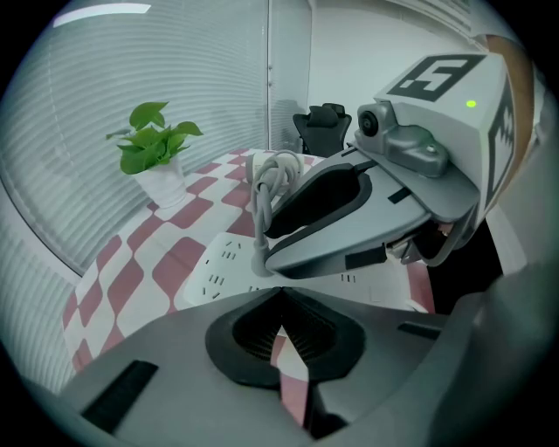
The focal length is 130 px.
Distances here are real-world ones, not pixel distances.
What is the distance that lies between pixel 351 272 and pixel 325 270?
0.180ft

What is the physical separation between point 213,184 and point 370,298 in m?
0.37

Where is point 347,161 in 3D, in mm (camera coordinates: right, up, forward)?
(63, 57, 110)

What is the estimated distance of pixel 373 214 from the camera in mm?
72

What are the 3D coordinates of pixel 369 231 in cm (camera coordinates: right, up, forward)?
(5.3, -0.6, 6.9)

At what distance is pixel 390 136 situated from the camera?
7.0 centimetres

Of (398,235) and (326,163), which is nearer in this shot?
(398,235)

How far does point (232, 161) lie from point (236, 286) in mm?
424

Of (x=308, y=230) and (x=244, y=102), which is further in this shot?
(x=244, y=102)

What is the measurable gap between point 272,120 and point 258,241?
96.2 centimetres

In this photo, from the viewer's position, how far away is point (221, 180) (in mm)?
325

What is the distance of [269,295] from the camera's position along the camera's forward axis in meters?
0.07

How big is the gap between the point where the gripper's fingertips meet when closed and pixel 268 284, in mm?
21

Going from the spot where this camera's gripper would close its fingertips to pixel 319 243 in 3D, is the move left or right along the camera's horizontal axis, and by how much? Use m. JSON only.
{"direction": "right", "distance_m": 0.019}

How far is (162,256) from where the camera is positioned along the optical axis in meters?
0.16

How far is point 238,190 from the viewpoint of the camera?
28.6 cm

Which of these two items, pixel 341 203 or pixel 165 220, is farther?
pixel 165 220

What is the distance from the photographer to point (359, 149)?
0.349 ft

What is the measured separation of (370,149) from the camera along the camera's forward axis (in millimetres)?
95

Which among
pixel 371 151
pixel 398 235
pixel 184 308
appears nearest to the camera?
pixel 398 235

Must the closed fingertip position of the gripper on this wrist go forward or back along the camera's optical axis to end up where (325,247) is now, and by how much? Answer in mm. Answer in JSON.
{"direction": "back", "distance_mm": 28}

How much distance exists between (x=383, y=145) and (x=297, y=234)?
100 mm

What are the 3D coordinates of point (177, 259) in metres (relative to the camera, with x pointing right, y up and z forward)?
(-0.150, -0.055, 0.160)

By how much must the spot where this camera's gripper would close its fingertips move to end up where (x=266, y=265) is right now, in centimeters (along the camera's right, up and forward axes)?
(-1.9, 1.7, -0.5)

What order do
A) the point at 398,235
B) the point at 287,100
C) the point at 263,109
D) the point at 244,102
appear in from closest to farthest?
the point at 398,235 < the point at 244,102 < the point at 263,109 < the point at 287,100

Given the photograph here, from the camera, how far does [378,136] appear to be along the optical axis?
79 millimetres
